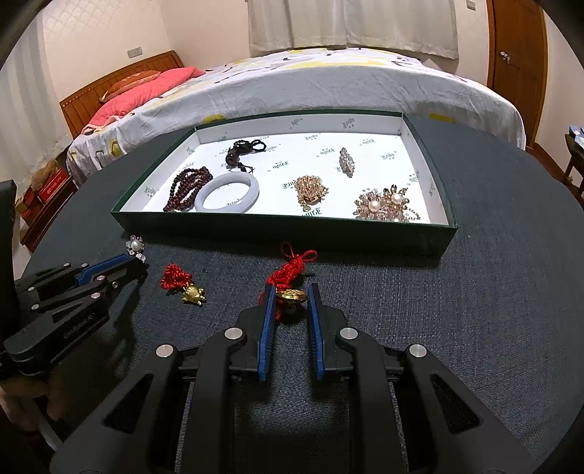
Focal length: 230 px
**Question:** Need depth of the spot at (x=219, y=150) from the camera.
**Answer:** 12.3 inches.

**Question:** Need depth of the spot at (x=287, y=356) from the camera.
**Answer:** 4.6 inches.

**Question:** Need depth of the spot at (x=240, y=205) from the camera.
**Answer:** 8.0 inches.

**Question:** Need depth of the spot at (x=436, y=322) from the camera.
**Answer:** 4.4 inches.

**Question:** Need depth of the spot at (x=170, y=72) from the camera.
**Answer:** 43.8 inches.

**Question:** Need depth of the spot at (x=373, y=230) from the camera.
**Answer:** 5.2 inches.

